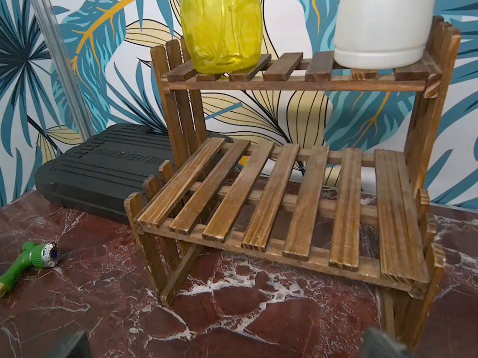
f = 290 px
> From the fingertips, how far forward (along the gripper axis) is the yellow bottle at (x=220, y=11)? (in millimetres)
Roughly 274 mm ahead of the tips.
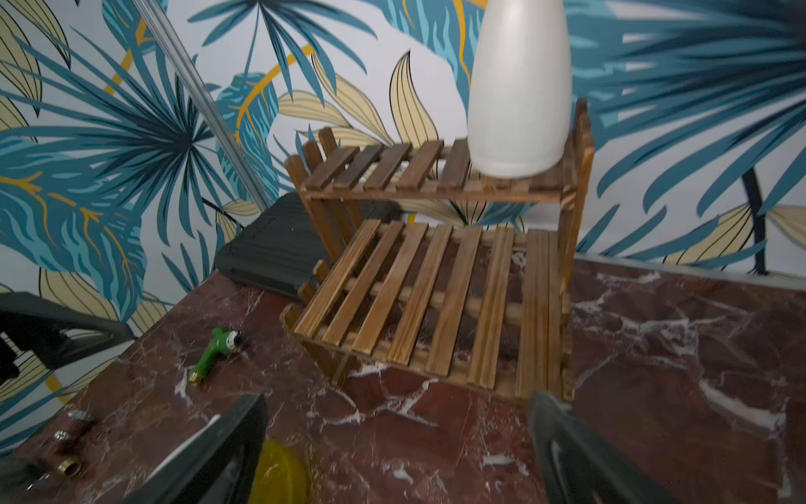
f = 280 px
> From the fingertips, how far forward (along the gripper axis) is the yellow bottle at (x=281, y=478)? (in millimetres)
Roughly 132 mm ahead of the tips.
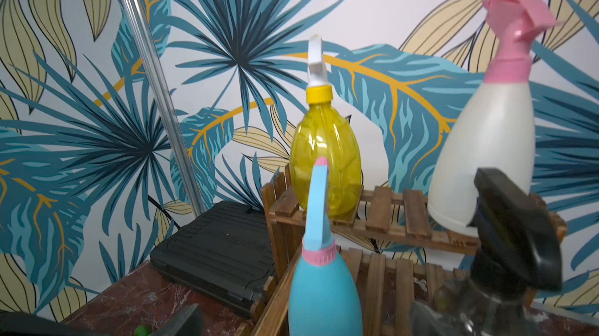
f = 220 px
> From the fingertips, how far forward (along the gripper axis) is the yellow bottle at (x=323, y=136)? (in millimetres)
Roughly 180 mm ahead of the tips.
